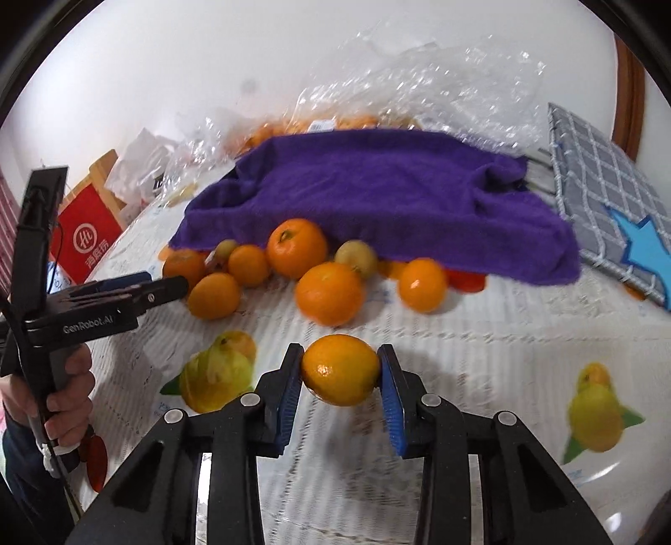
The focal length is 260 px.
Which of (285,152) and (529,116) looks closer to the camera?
(529,116)

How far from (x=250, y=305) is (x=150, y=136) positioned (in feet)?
1.943

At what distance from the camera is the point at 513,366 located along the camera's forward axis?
120mm

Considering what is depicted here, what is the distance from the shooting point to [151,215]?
13.23 inches

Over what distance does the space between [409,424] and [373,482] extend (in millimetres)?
58

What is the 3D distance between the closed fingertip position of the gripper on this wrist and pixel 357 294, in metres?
0.037

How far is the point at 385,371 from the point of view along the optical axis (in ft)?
0.327

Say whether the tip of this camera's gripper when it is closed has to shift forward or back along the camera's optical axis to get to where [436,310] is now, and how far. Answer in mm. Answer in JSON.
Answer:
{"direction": "forward", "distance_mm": 26}

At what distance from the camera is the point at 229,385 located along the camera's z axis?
138 millimetres

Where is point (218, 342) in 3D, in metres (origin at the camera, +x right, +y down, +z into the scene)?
(-0.084, 0.039, 0.161)

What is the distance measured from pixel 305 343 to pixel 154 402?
120mm

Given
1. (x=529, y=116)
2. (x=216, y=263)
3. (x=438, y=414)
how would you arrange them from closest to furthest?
(x=438, y=414)
(x=216, y=263)
(x=529, y=116)

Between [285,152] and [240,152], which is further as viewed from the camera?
[240,152]

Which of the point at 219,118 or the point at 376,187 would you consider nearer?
the point at 376,187

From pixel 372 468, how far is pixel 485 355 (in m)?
0.088

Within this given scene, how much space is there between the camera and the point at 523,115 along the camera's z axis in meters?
0.216

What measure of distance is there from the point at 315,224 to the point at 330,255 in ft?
0.090

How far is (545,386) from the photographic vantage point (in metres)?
0.106

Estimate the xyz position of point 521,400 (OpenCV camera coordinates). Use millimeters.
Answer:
(99, 63, 106)

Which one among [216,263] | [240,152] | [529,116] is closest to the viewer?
[216,263]

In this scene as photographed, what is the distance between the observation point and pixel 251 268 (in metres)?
0.176

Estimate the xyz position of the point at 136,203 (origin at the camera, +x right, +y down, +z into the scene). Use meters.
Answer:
(-0.580, -0.235, 0.536)

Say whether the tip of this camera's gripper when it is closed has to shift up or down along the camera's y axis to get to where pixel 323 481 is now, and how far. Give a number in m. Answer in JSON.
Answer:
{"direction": "down", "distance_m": 0.058}

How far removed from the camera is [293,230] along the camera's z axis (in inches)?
6.64

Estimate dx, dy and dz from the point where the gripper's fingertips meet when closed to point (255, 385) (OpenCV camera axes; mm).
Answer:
(-51, 22, 8)

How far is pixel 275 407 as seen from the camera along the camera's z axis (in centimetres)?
7.3

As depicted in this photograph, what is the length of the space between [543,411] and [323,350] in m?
0.127
